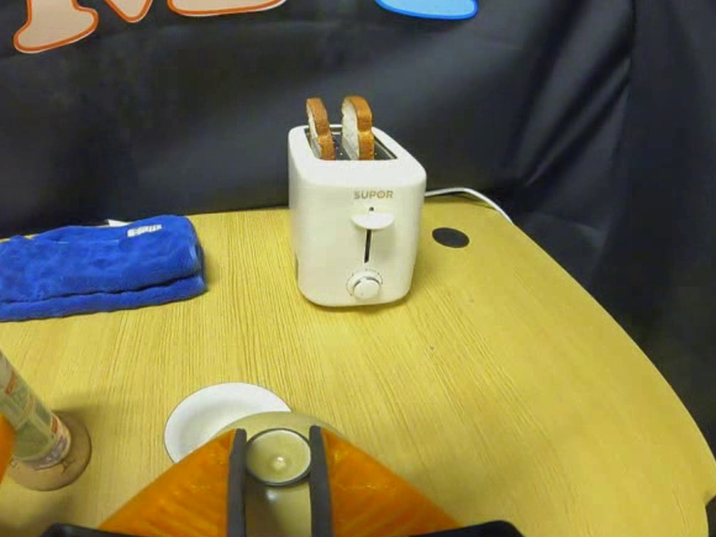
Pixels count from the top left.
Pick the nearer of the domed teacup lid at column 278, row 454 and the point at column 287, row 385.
The nearer one is the domed teacup lid at column 278, row 454.
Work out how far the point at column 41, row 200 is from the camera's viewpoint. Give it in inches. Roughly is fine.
19 in, roughly.
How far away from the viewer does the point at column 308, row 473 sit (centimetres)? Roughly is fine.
12 cm or so.
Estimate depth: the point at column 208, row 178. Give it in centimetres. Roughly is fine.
I'd say 57 cm.
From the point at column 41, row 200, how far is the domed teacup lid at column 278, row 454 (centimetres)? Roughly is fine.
I get 64 cm.
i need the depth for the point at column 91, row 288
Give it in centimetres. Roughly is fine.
I'd say 38 cm.
